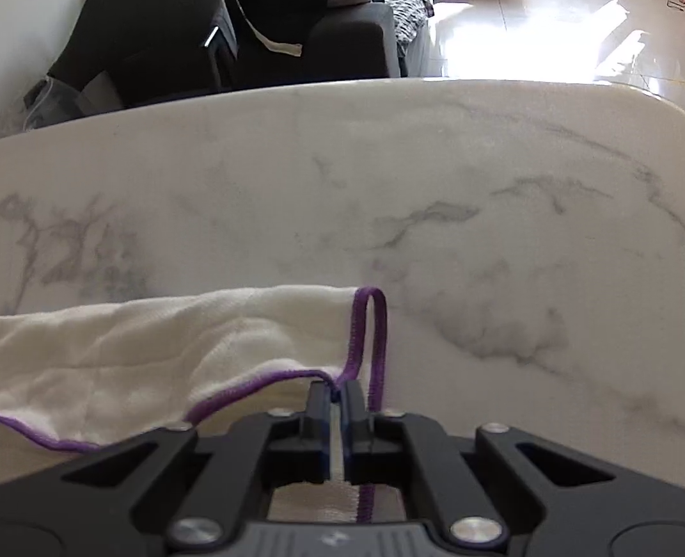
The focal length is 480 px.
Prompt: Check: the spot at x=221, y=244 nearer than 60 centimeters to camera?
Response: yep

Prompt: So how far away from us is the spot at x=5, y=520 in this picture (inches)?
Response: 1.9 inches

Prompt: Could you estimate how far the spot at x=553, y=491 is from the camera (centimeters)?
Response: 6.2 centimeters

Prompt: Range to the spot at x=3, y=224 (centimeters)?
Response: 35.3 centimeters

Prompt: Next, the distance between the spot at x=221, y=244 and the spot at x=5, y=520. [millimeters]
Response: 238 millimeters

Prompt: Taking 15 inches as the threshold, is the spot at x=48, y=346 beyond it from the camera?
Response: nope

